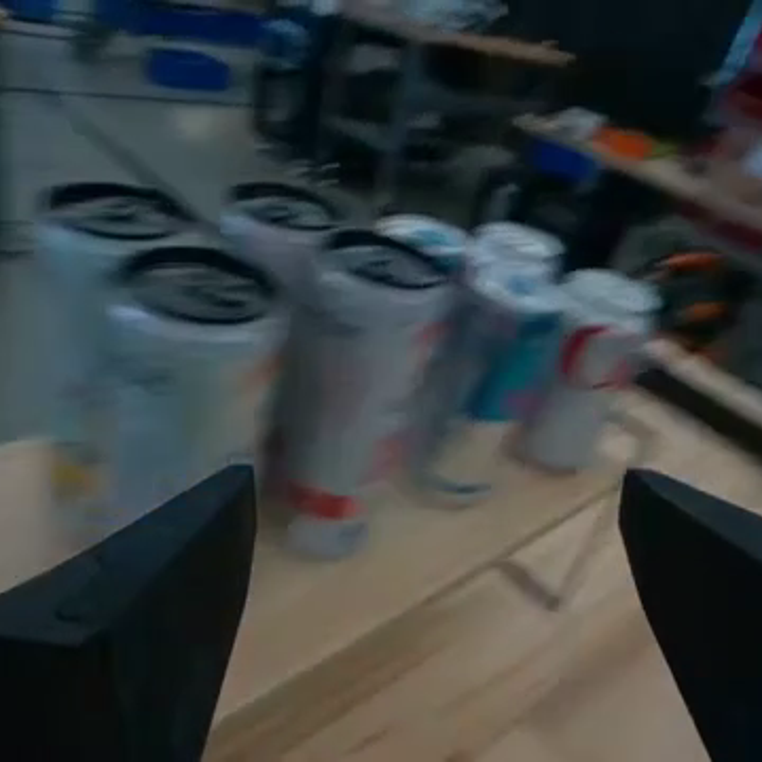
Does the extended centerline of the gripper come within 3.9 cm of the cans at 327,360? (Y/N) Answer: N.
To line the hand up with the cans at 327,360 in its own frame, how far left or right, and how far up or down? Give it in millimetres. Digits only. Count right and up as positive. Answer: [-39, -32]
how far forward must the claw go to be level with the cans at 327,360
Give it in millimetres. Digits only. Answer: 177
